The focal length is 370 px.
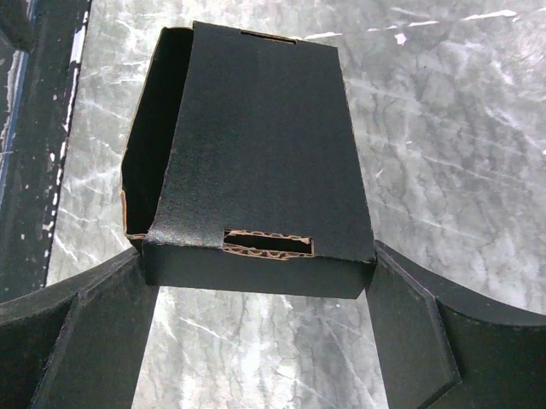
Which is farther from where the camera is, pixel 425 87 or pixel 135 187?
pixel 425 87

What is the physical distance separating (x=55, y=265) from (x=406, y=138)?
267 mm

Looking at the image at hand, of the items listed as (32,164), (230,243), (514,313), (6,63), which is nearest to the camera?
(514,313)

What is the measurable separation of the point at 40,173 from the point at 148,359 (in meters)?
0.177

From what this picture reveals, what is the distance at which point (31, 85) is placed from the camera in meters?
0.323

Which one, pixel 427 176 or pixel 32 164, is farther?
pixel 32 164

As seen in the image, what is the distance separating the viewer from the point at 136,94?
0.940ft

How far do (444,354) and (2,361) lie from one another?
83mm

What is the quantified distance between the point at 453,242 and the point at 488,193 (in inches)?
1.27

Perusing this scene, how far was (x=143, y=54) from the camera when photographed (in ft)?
0.955

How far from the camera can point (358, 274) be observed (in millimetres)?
130

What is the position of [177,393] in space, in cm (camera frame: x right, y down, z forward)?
(-6.1, 12.0, 23.5)

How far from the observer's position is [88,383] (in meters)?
0.090

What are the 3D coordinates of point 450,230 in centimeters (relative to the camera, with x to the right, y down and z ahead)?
(9.7, 1.4, 20.1)

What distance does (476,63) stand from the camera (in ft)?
0.689

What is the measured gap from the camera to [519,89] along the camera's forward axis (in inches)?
7.91

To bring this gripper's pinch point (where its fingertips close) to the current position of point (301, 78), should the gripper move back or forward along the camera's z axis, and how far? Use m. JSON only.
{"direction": "forward", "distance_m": 0.022}

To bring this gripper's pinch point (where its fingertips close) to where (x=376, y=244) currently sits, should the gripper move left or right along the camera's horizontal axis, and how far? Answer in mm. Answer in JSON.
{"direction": "right", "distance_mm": 41}

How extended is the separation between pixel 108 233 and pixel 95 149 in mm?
69

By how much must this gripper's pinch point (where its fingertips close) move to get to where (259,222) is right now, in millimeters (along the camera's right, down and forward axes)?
(-1, -12, -26)

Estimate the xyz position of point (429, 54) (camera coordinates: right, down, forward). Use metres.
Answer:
(0.094, -0.090, 0.220)

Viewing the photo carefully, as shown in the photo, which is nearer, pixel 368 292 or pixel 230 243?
pixel 230 243

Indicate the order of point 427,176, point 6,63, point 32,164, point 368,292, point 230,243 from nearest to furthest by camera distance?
point 230,243
point 368,292
point 427,176
point 32,164
point 6,63

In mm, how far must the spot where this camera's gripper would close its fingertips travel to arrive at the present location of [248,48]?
98

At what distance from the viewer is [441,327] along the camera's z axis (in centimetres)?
7.9

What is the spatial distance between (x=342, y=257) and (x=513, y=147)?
13.9 centimetres

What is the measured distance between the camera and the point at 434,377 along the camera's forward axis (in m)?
0.082
